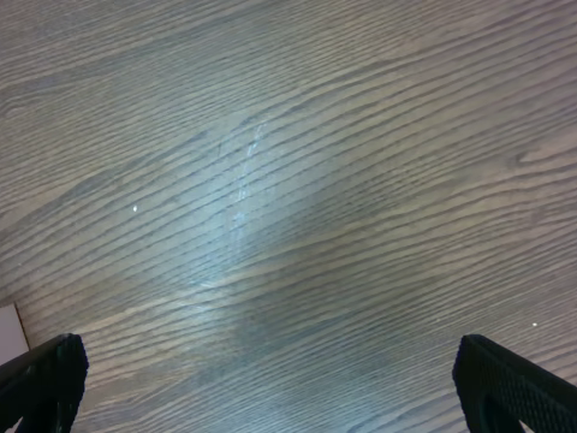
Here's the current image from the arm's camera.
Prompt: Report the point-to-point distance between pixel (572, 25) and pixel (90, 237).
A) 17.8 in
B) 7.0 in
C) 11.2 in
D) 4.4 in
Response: A

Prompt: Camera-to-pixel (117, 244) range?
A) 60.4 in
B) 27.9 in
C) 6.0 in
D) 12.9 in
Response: D

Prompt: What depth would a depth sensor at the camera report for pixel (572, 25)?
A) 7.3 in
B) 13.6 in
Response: B

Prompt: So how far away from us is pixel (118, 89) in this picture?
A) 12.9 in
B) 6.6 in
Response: A

